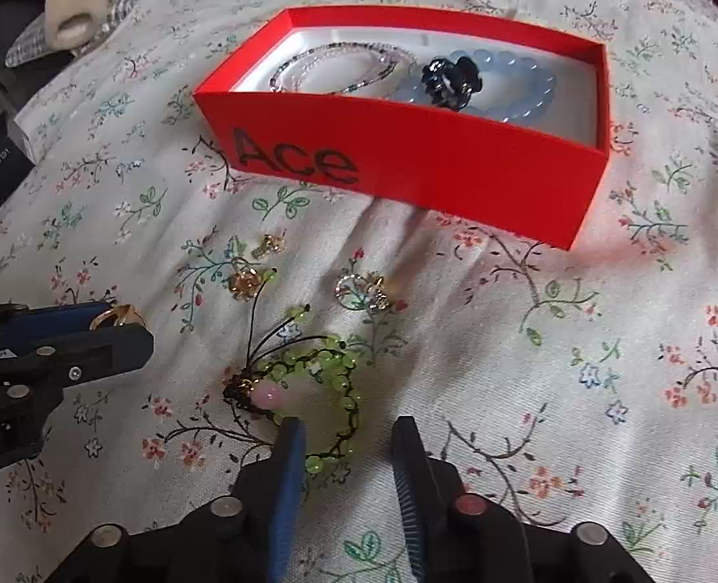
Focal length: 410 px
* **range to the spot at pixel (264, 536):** 6.7 centimeters
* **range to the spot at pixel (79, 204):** 21.5 centimeters
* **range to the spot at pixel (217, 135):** 19.0 centimeters
